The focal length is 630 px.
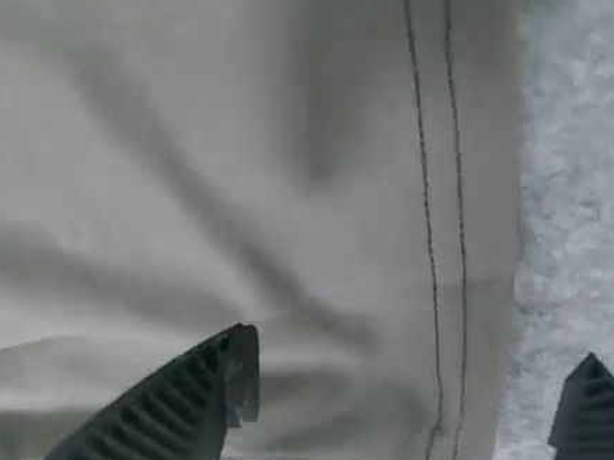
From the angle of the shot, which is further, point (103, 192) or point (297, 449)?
point (297, 449)

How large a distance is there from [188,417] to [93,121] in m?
0.07

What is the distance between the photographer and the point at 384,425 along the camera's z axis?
0.18m

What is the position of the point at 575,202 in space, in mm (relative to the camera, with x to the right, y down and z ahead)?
(62, -6, 148)

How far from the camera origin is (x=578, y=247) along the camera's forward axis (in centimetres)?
15.5

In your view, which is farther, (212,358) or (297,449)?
(297,449)

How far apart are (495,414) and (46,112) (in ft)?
0.47

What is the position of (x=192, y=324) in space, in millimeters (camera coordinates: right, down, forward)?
(-30, 25, 163)

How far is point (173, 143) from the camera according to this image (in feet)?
0.45

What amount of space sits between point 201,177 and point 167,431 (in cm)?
6.2

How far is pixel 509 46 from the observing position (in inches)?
5.02

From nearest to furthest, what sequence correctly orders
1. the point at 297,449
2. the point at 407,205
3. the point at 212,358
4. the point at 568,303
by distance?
the point at 212,358, the point at 407,205, the point at 568,303, the point at 297,449

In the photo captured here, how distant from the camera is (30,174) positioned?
144mm

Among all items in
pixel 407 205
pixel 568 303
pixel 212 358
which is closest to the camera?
pixel 212 358

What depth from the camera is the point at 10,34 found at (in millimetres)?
126

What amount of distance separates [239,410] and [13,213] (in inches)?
2.91

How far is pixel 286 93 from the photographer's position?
13.1 centimetres

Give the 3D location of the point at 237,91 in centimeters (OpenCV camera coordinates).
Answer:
(-1.4, -2.9, 13.1)

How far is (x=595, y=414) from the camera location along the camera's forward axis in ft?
0.33

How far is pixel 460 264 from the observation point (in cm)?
15.2

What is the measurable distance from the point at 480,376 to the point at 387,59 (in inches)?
3.64

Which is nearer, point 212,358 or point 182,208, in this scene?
point 212,358

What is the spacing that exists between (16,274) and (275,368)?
2.77 inches
